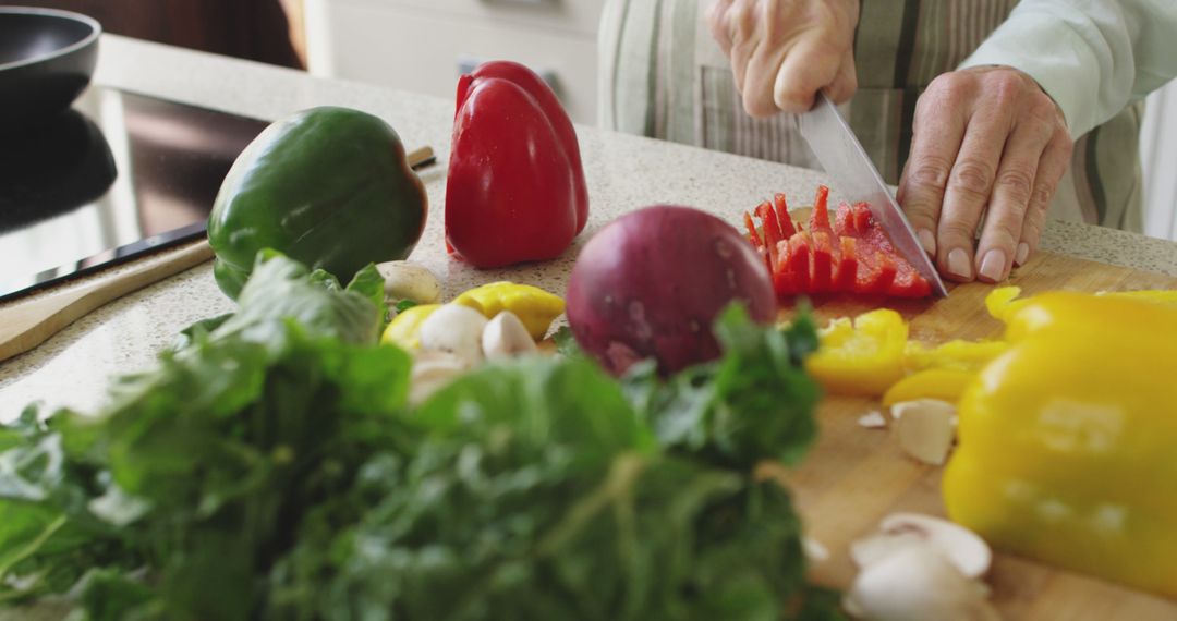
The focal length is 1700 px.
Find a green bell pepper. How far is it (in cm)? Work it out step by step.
Pixel: (317, 196)
Opposite edges: (208, 227), (411, 171)
Span in pixels = √((411 − 208)² + (227 − 171)²) = 211 px
Real span ≈ 9.5 cm
Distance = focal length × real span / span in pixels = 1700 × 9.5 / 211 = 76.5 cm
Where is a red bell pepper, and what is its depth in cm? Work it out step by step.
Pixel: (511, 169)
Opposite edges: (506, 61), (516, 262)
Span in pixels = √((516 − 506)² + (262 − 61)²) = 201 px
Real span ≈ 9.7 cm
Distance = focal length × real span / span in pixels = 1700 × 9.7 / 201 = 82.0 cm
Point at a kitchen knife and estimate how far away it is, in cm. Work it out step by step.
Pixel: (863, 182)
Opposite edges: (811, 109), (945, 295)
Span in pixels = √((945 − 811)² + (295 − 109)²) = 229 px
Real span ≈ 11.4 cm
Distance = focal length × real span / span in pixels = 1700 × 11.4 / 229 = 84.6 cm
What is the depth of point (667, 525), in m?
0.50
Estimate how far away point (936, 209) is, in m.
0.83
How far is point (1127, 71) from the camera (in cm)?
96.5
